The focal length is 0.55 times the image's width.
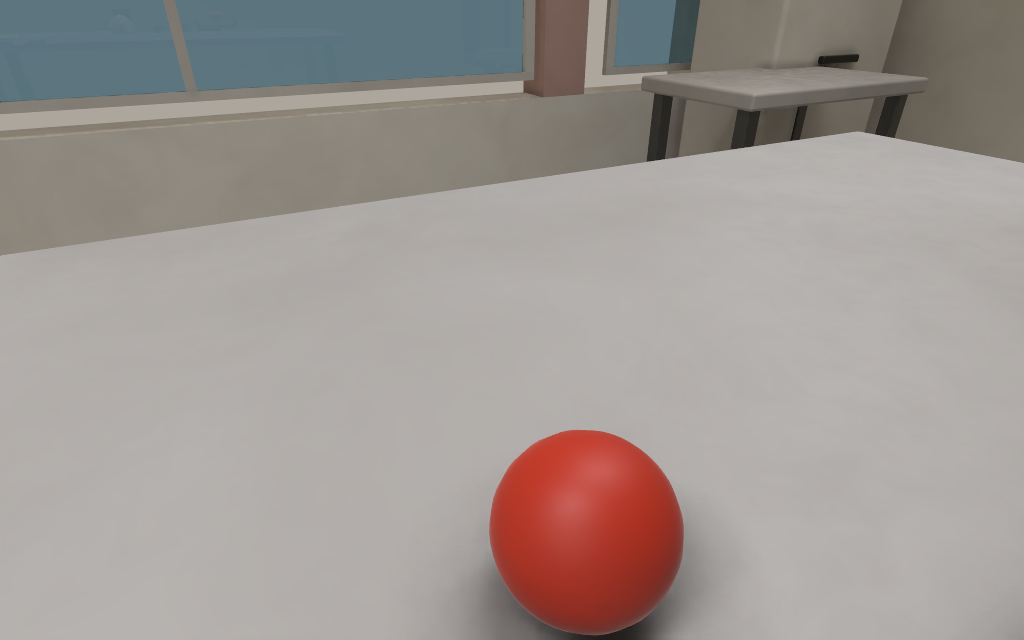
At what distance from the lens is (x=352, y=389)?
292 millimetres

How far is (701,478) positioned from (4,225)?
220.4 cm

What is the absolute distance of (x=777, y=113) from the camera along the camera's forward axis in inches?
90.62

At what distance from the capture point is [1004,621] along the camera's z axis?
0.18 meters

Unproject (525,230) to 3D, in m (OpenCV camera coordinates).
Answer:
(0.012, -0.076, 0.492)

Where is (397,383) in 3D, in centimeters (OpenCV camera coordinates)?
(-5.9, 3.3, 29.6)

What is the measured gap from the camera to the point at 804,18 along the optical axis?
7.064ft

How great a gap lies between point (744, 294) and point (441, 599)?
0.29 m

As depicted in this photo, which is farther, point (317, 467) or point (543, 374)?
point (543, 374)

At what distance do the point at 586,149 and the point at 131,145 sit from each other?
5.641 feet

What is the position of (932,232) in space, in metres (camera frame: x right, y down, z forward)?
(0.357, -0.074, 0.490)

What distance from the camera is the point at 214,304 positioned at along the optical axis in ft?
1.22

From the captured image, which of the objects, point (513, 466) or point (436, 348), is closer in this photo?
point (513, 466)

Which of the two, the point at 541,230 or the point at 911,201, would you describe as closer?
the point at 541,230

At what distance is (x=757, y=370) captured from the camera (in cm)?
30.7

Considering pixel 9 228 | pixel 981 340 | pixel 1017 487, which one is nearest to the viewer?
pixel 1017 487

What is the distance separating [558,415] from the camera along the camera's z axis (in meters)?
0.27

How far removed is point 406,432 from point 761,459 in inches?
6.15

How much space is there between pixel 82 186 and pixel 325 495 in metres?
2.04

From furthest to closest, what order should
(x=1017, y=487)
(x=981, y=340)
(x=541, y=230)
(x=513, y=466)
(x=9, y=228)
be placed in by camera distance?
(x=9, y=228), (x=541, y=230), (x=981, y=340), (x=1017, y=487), (x=513, y=466)

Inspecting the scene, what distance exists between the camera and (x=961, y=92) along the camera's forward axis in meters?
2.52

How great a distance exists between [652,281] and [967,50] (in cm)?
298.8

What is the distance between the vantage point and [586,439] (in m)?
0.17
